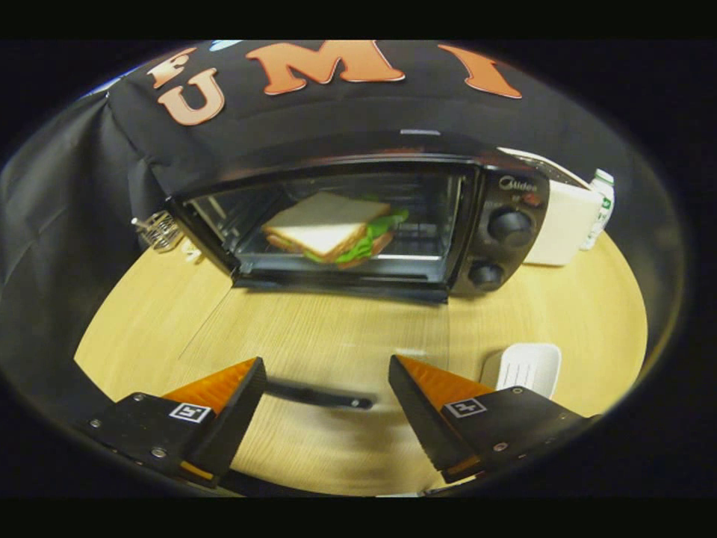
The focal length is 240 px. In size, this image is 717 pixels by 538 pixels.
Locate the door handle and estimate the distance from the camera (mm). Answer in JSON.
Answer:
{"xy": [320, 395], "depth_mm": 213}

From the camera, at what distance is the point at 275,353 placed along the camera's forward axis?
252mm

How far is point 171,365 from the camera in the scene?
0.808 ft

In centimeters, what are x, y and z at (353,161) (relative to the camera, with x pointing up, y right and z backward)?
(9.0, -0.1, -16.3)

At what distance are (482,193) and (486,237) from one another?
4.8 cm

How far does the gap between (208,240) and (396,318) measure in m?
0.26

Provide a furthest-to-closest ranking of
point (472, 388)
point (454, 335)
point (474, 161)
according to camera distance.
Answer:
point (454, 335)
point (474, 161)
point (472, 388)

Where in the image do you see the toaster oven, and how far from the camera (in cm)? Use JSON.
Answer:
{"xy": [363, 220], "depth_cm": 26.7}

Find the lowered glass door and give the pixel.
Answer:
[344, 284]

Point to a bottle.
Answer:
(598, 205)

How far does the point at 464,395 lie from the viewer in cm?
8.9

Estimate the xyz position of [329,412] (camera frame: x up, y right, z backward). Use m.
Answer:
(-0.159, -0.023, -0.199)

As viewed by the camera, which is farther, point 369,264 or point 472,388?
point 369,264

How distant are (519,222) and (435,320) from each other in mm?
154

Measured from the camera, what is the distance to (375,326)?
266mm

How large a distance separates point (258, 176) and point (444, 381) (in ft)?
0.71

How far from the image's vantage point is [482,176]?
143 mm

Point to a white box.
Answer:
[562,223]

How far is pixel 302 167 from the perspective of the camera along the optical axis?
0.17 meters

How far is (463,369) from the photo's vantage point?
21.3 cm

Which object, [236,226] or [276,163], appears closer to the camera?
[276,163]

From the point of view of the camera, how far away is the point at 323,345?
0.837 ft

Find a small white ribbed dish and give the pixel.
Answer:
(524, 366)
